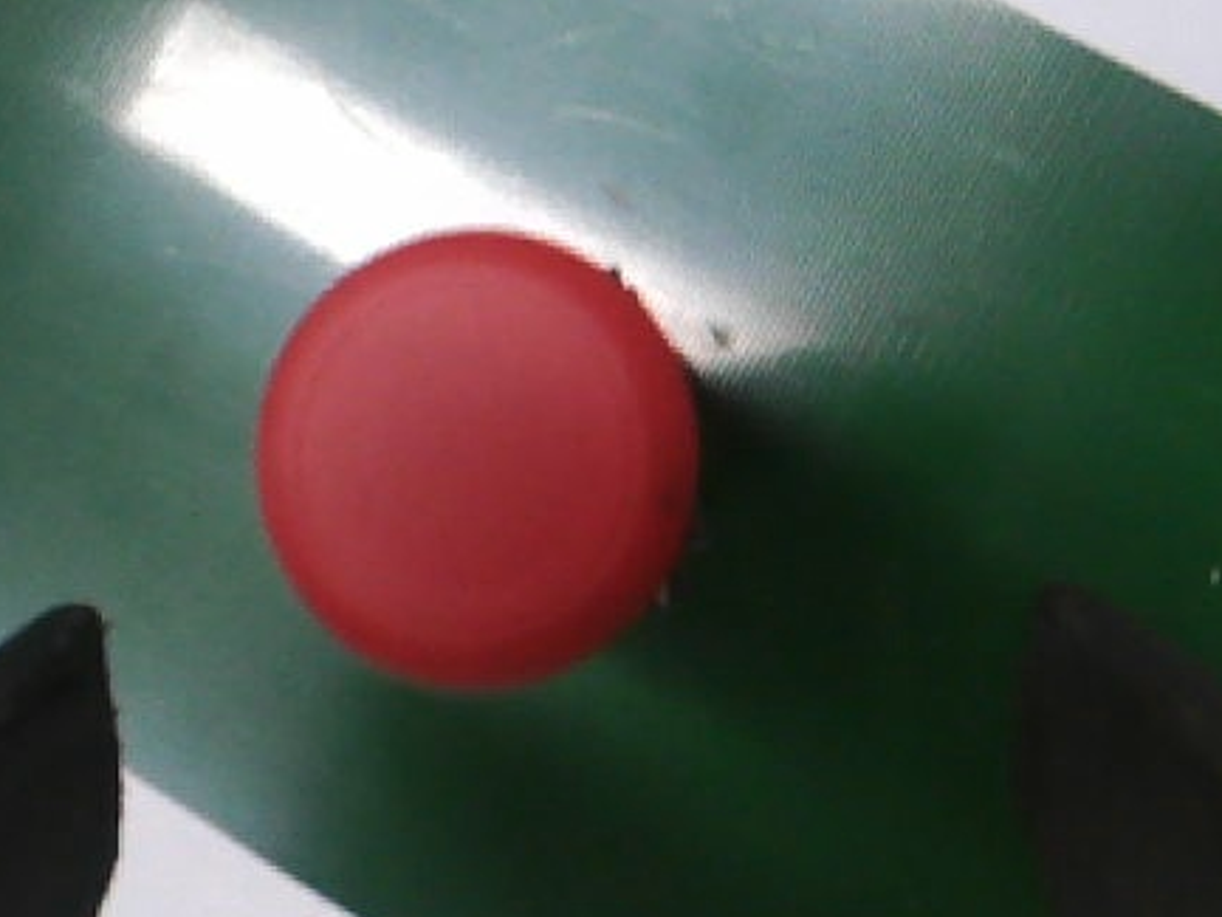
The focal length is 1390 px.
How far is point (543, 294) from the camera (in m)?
0.117
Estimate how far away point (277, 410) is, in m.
0.120
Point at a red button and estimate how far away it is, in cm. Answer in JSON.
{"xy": [478, 430], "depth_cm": 11.6}
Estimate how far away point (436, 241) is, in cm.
12.1
